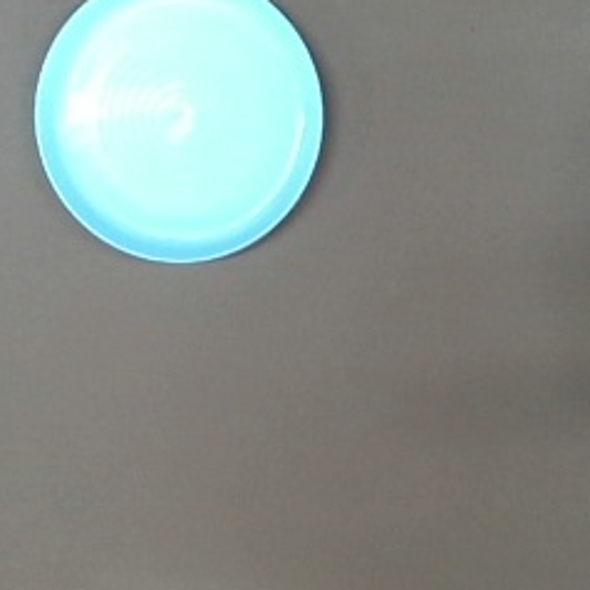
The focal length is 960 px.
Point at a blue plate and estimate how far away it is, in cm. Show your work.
Pixel: (179, 115)
Opposite edges: (35, 116), (321, 116)
Span in the image = 321 − 35 = 286 px
True span ≈ 18.4 cm
Distance from the camera = focal length × true span ÷ span in the image = 960 × 18.4 ÷ 286 = 61.8 cm
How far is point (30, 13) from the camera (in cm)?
62.5
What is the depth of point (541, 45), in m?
0.62
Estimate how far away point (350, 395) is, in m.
0.65
